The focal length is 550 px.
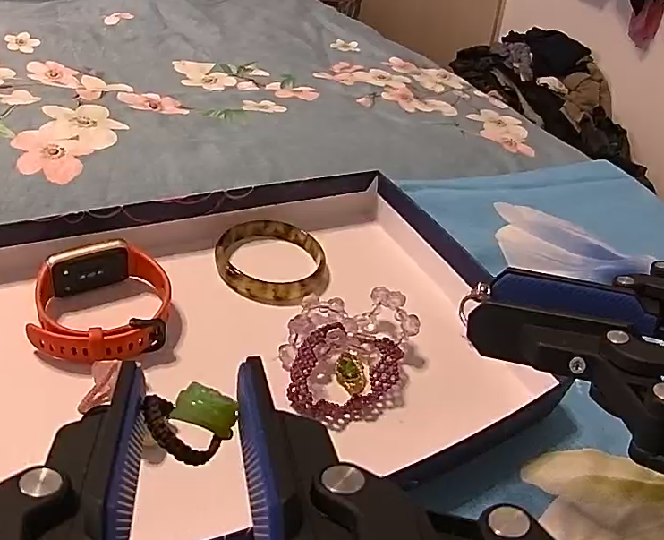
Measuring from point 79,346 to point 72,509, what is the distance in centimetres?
16.2

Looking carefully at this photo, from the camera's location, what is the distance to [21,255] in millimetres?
254

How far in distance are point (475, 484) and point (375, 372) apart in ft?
0.233

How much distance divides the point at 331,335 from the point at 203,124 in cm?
41.9

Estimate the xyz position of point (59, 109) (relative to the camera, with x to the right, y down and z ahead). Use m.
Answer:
(-0.284, -0.172, 0.517)

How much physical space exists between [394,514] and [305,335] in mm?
182

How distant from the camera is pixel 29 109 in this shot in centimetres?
49.7

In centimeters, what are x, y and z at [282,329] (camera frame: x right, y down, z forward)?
(-2.4, 2.9, 27.5)

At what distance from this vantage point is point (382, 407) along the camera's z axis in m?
0.249

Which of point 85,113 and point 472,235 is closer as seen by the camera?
point 472,235

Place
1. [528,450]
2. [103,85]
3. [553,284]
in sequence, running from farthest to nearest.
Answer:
[103,85] → [528,450] → [553,284]

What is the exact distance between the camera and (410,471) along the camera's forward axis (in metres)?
0.194

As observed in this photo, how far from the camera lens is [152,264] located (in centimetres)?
26.2

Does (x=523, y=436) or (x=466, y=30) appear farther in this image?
(x=466, y=30)

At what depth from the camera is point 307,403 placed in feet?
0.776

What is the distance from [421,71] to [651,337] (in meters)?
0.894

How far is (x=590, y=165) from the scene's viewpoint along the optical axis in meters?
0.540

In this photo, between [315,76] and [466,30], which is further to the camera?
[466,30]

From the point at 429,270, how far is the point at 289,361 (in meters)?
0.117

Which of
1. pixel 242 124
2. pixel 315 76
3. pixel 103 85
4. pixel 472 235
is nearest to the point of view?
pixel 472 235

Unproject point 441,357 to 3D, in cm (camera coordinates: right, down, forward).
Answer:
(5.8, 4.5, 28.3)

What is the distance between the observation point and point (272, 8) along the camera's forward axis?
114.2 cm

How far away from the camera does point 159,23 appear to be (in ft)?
3.215
